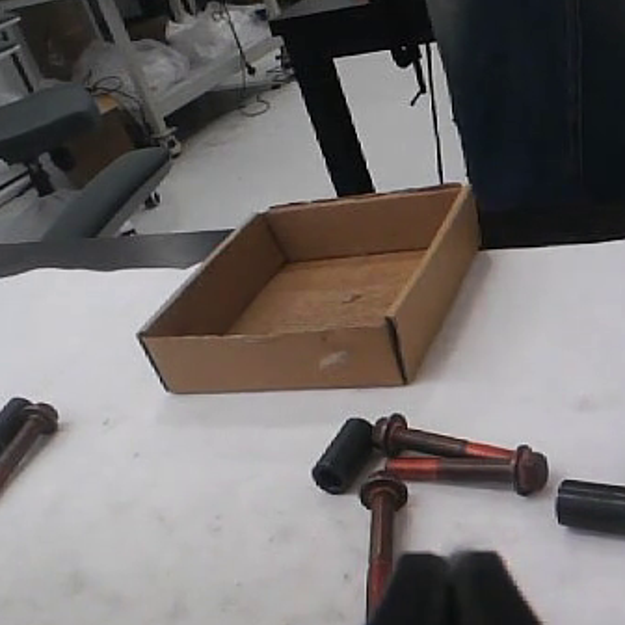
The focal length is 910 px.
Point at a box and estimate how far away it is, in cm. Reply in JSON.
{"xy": [328, 294], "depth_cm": 56.7}
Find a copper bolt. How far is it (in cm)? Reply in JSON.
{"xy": [527, 471], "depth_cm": 36.3}
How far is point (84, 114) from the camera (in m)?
2.855
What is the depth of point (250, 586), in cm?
36.7
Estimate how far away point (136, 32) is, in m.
3.786
